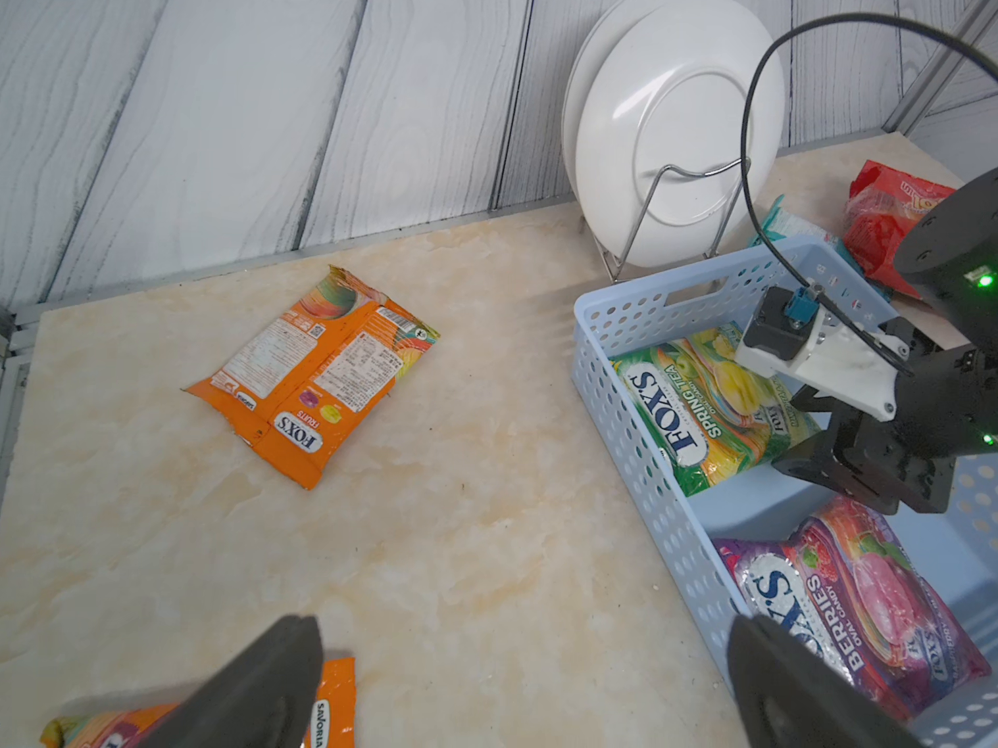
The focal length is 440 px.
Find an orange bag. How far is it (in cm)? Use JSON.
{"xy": [309, 376], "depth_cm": 35.7}
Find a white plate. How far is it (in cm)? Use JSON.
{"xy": [664, 102], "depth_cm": 34.0}
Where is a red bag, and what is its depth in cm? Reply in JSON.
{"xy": [893, 198], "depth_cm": 47.2}
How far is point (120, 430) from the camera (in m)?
0.34
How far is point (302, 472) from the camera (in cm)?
32.8
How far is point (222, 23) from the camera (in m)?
0.33
